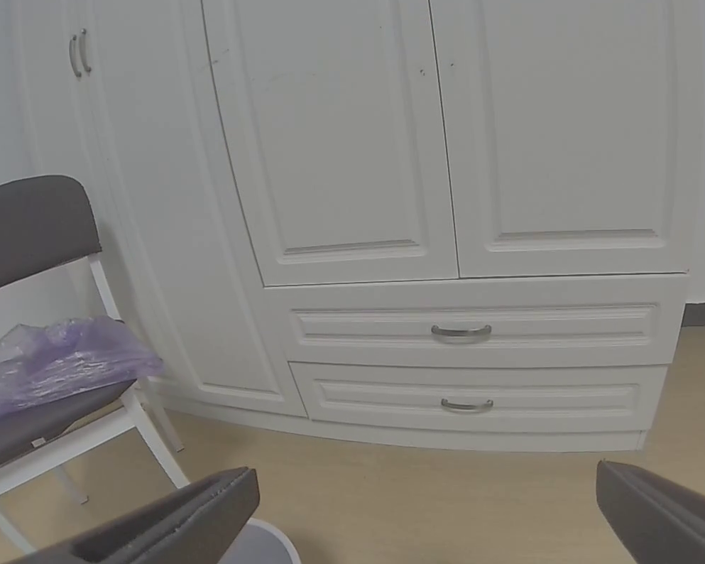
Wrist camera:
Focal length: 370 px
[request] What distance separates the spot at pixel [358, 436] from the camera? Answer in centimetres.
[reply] 87.8 centimetres
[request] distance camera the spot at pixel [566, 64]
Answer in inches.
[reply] 16.3 inches
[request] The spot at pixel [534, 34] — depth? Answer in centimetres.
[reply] 41.3 centimetres
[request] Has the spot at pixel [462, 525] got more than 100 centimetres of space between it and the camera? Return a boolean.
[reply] false
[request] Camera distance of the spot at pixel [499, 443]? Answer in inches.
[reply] 28.9 inches
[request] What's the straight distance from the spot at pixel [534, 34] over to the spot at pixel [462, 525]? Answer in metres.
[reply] 0.856 metres
